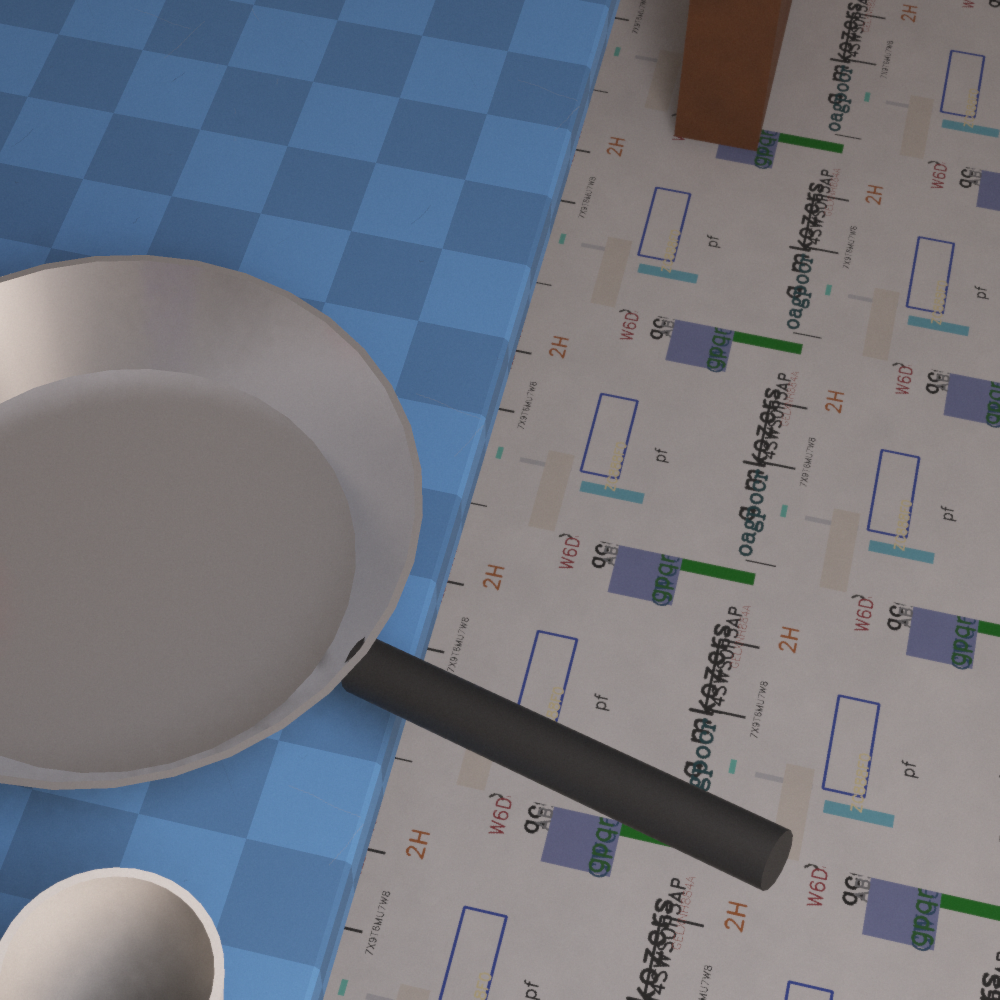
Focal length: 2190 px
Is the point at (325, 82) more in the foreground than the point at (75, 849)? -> no
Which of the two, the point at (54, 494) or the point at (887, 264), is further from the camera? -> the point at (887, 264)
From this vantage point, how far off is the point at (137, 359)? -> 0.904 meters
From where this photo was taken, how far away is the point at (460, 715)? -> 0.765 meters
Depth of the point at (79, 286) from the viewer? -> 0.888 meters
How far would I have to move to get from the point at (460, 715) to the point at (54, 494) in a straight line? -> 0.210 meters
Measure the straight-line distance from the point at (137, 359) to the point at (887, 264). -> 1.263 meters
